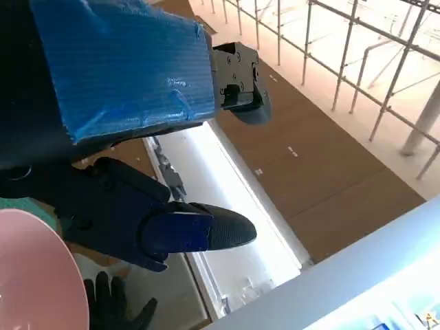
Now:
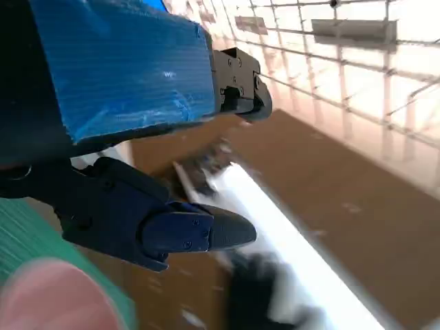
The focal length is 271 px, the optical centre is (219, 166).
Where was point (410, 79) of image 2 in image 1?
[371, 31]
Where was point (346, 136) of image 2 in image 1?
[302, 82]
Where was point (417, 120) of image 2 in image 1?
[368, 75]
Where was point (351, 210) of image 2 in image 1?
[294, 153]
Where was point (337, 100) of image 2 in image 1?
[300, 44]
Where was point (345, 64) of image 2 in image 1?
[314, 4]
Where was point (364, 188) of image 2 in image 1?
[309, 134]
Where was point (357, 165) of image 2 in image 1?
[307, 112]
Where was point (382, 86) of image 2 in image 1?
[345, 34]
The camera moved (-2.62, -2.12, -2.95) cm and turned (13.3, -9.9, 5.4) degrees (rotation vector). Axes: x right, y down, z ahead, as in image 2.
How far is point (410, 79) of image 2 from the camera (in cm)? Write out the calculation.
Match in image 1: (371, 31)
Lens distortion: small
Without the rotation = (371, 31) rotated by (-13.3, 9.9, -5.4) degrees = (410, 77)
Disparity in y = 77 - 79 = -2 px, too small to triangulate
Estimated depth ≈ 252.2 cm
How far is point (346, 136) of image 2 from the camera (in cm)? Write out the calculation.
Match in image 1: (302, 82)
Lens distortion: small
Without the rotation = (302, 82) rotated by (-13.3, 9.9, -5.4) degrees = (345, 134)
Disparity in y = 134 - 136 = -2 px, too small to triangulate
Estimated depth ≈ 332.5 cm
